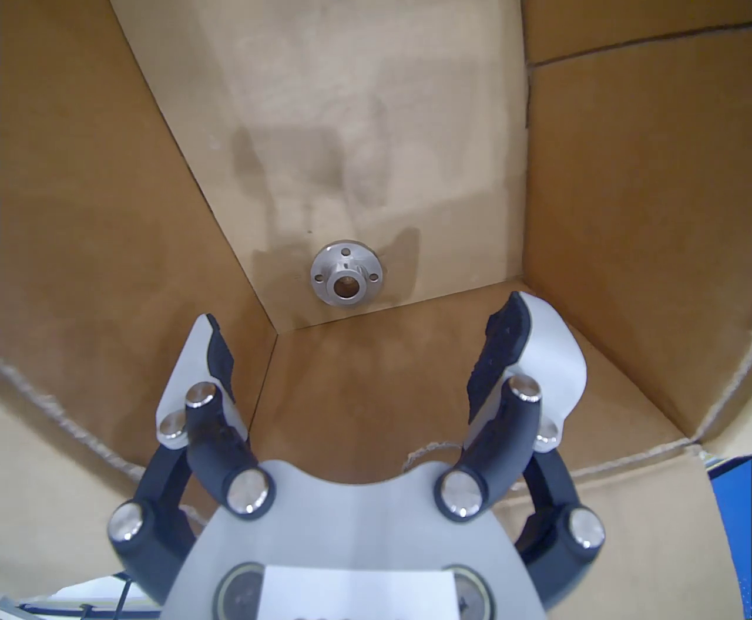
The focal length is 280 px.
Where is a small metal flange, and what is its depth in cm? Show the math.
Location: (346, 272)
Endpoints: (309, 273), (383, 273)
Size in pixels = 383 − 309 = 74 px
Real size ≈ 5.6 cm
Distance = focal length × real size / size in pixels = 280 × 5.6 / 74 = 21.2 cm
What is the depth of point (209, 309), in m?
0.17
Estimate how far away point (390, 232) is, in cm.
20.5
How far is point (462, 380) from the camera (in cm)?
16.7
